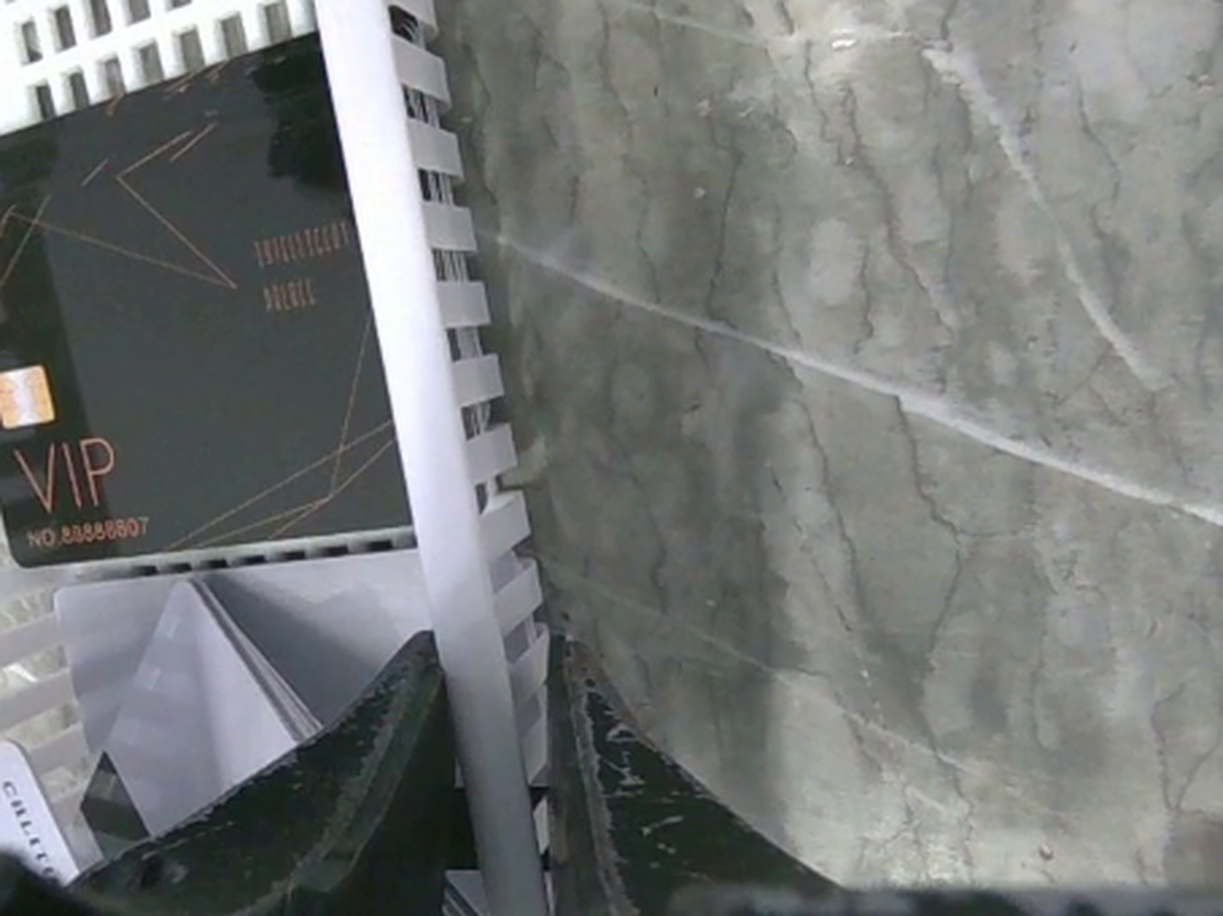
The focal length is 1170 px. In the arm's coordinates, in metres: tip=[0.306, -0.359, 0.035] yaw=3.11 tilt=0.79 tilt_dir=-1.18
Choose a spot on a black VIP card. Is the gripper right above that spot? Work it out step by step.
Black VIP card: pixel (168, 305)
Where the gripper would land: (564, 623)
Error right in the image ≈ -0.055 m
Error up in the image ≈ 0.044 m
Image right, in the arm's axes = (cos(yaw), sin(yaw)) = (cos(3.11), sin(3.11)) = (-1.000, 0.032)
Image up, in the arm's axes = (-sin(yaw), cos(yaw)) = (-0.032, -1.000)
Move = error right × image right + error up × image up = -0.055 × (-1.000, 0.032) + 0.044 × (-0.032, -1.000) = (0.054, -0.046) m
Goal = tip + move = (0.306, -0.359) + (0.054, -0.046) = (0.360, -0.405) m
Length of the move = √(0.054² + (-0.046)²) = 0.071 m
Lined up (within 0.02 m)? 0.071 ≥ 0.02, so no
